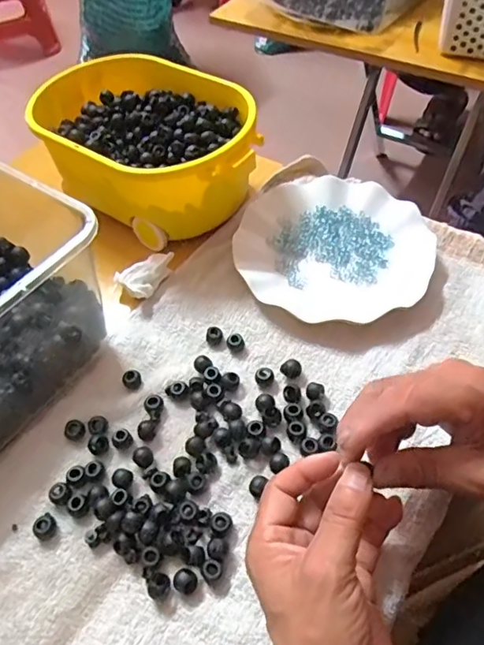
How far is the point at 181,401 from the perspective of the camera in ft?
1.38

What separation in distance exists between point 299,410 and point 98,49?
1.57 metres

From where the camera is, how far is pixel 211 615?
1.073 ft

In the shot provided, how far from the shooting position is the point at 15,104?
2.00 metres

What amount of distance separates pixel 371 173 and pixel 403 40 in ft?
2.15

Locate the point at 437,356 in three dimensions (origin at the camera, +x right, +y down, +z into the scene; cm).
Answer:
(16.3, 2.9, 43.1)

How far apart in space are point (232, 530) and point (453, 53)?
70.4 centimetres

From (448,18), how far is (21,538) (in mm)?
778

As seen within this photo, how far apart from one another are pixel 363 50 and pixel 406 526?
0.68m

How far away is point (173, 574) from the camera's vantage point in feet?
1.11

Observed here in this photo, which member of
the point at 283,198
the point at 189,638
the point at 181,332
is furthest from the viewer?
the point at 283,198

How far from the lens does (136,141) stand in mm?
523

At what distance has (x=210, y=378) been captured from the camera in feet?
1.39

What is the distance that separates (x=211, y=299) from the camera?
0.49m

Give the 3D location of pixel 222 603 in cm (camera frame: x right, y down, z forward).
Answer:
(-1.2, 18.0, 33.2)

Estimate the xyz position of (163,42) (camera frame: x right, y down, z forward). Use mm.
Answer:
(-237, -843, 1560)

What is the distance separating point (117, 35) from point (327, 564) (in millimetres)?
1663

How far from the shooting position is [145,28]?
1517mm

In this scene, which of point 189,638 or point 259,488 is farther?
point 259,488

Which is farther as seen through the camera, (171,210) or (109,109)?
(109,109)

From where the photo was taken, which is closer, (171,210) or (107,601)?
(107,601)

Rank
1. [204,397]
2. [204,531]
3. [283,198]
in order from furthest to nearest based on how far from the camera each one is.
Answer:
[283,198] → [204,397] → [204,531]

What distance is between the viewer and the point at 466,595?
1.179ft
